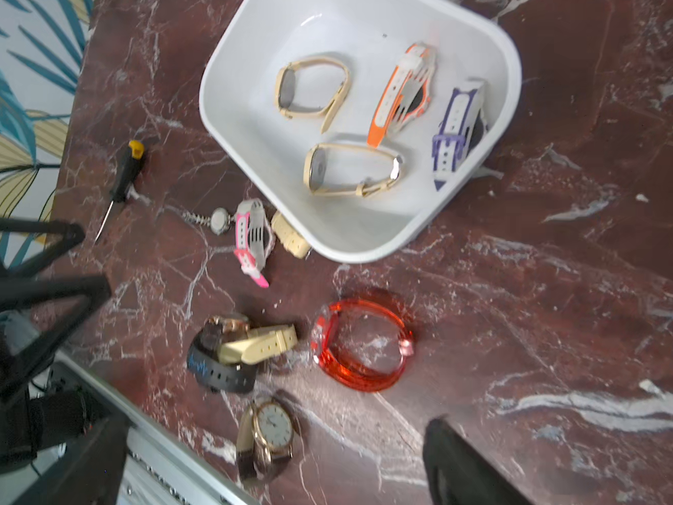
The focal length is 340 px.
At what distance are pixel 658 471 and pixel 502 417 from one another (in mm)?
71

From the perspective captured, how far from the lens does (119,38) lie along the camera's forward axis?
48.7 cm

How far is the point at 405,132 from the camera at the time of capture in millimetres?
296

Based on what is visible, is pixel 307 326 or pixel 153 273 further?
pixel 153 273

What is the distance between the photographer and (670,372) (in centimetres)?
23.3

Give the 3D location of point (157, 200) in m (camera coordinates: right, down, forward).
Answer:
(-0.236, -0.064, 0.415)

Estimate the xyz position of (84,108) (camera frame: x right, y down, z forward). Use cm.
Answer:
(-43.2, -23.1, 51.2)

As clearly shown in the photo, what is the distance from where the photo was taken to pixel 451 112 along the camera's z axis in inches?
9.73

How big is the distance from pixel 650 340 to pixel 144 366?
451mm

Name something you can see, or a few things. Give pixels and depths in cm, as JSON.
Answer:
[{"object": "gold watch", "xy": [266, 435], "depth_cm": 28.7}, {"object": "yellow-black screwdriver", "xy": [126, 180], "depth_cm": 42.6}]

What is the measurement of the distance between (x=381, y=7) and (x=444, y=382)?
0.875ft

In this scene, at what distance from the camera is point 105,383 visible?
42.4 centimetres

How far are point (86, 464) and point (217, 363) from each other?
22.1cm

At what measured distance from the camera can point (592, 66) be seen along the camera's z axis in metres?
0.258

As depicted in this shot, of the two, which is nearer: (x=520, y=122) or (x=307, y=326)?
(x=520, y=122)

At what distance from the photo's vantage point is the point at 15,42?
0.491 meters

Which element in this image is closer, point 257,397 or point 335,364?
point 335,364

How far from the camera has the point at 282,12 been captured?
0.318 m
